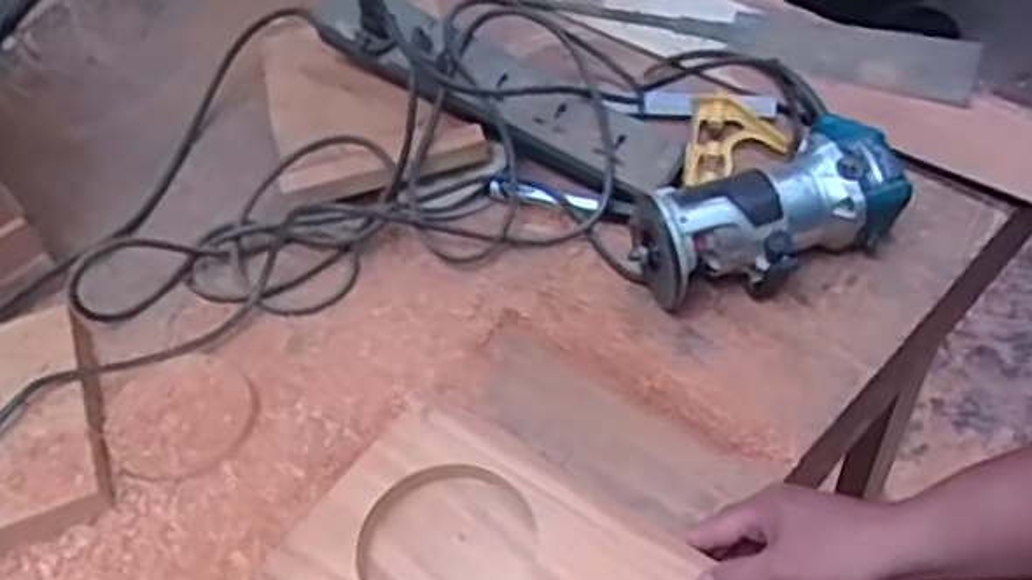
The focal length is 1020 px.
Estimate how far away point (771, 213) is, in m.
0.747
